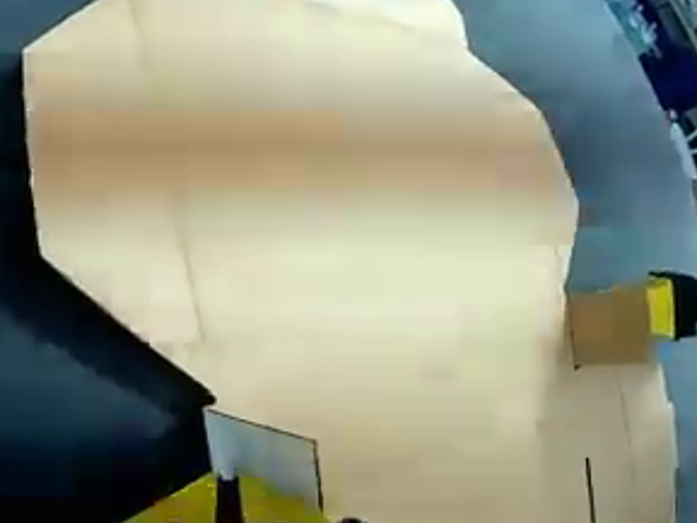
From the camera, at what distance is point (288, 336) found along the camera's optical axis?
0.468 ft

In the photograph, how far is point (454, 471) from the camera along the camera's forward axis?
17.0 centimetres

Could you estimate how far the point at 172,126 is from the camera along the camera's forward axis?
13.9cm

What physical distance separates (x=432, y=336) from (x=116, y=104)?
0.420 ft

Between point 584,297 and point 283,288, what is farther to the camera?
point 584,297

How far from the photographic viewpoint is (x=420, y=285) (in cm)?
18.1

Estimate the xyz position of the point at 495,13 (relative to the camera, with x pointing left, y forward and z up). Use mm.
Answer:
(-108, 310, 167)

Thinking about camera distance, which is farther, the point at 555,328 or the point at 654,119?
the point at 654,119

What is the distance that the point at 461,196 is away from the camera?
21.1cm

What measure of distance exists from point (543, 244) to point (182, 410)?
0.192 meters

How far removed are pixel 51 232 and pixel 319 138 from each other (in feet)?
0.313

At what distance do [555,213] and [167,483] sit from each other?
23.1 centimetres

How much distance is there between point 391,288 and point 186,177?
0.076 m

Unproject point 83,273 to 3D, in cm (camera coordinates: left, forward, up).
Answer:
(6.3, 11.1, -0.2)

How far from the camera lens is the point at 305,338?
0.146 meters

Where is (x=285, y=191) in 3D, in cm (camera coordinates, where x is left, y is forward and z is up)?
(1.9, 15.7, 2.2)

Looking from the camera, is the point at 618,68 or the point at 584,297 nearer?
the point at 584,297

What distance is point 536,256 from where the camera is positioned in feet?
0.772

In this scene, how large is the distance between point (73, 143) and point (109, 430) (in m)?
0.076

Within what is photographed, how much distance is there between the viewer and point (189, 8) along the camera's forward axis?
0.156 m

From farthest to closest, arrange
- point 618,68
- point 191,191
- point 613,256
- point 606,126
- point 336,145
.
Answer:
point 618,68
point 606,126
point 613,256
point 336,145
point 191,191

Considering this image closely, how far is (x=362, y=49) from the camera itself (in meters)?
0.202

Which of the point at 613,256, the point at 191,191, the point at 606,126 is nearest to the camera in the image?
the point at 191,191
